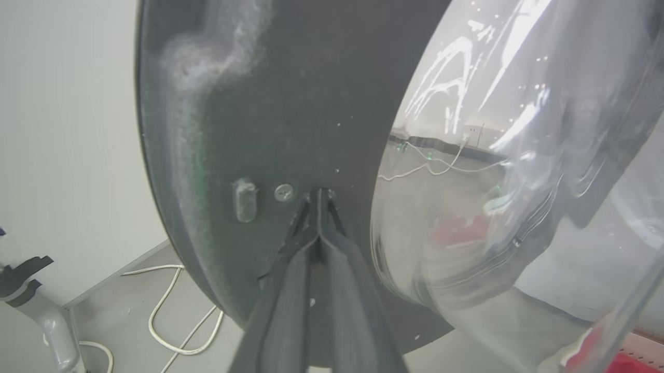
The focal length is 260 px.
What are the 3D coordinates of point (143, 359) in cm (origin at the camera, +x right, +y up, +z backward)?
(-44.1, -42.7, -57.7)

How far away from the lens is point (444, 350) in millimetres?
516

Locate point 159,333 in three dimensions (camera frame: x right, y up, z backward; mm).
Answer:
(-435, -395, -630)

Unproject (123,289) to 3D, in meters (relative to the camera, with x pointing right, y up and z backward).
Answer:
(-0.641, -0.343, -0.766)

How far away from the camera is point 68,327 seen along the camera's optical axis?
0.575 meters

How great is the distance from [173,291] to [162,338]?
142mm

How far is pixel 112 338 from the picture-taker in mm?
630

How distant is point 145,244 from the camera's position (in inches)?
31.66

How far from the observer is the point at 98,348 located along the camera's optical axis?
0.603 m

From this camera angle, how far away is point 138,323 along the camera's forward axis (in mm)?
663

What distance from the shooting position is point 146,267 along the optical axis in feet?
2.741

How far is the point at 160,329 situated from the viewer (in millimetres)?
641

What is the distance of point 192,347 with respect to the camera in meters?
0.585
